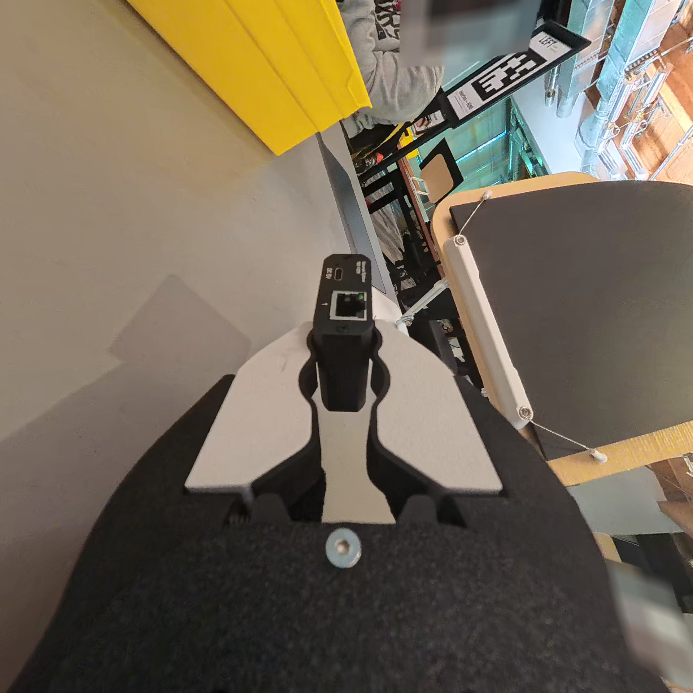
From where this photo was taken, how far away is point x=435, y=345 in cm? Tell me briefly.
That's 146.8 centimeters.
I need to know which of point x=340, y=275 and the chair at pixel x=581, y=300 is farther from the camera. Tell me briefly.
The more distant is the chair at pixel x=581, y=300.
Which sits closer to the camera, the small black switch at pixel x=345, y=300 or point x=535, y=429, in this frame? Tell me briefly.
The small black switch at pixel x=345, y=300 is closer to the camera.
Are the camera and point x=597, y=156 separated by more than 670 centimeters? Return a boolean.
false
